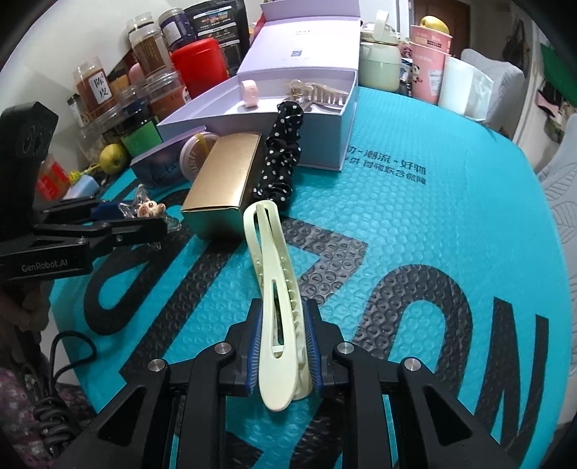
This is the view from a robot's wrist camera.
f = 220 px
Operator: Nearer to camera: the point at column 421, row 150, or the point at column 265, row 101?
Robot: the point at column 421, row 150
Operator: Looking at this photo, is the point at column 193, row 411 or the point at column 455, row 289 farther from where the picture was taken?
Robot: the point at column 455, row 289
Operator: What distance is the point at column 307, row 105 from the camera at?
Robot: ~27.5 centimetres
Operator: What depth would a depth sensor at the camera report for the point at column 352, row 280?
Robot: ~13.7 centimetres
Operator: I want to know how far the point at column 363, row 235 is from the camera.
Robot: ~15.5 centimetres
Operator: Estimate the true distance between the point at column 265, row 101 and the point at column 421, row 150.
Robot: ~27.6 centimetres
